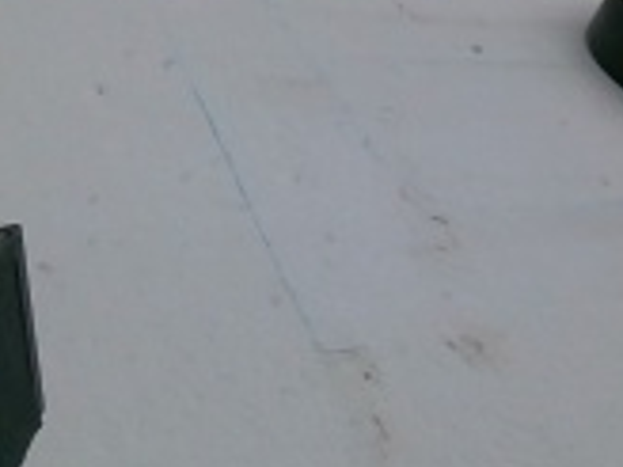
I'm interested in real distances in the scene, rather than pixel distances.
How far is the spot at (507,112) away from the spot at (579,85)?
5.9 cm.
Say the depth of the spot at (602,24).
39.7 cm.
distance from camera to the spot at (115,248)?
22.3 cm.
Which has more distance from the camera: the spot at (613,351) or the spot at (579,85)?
The spot at (579,85).
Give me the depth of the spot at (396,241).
25.4 cm.
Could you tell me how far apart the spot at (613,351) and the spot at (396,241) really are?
7.1 cm.
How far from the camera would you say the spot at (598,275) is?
26.6 cm.
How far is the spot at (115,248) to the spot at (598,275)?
15.3 cm.
